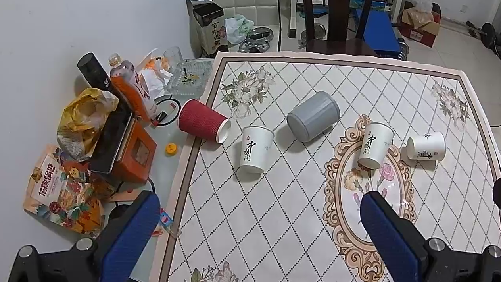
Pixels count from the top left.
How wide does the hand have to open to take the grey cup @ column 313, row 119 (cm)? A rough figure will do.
8 centimeters
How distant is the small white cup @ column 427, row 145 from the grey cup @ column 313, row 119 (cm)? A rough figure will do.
29 centimeters
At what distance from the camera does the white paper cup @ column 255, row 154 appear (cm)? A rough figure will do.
51 centimeters
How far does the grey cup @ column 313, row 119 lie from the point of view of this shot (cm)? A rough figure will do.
53 centimeters
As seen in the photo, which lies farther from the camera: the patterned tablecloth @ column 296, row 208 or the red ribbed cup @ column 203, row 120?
The red ribbed cup
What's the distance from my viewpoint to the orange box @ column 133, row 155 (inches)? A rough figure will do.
20 inches
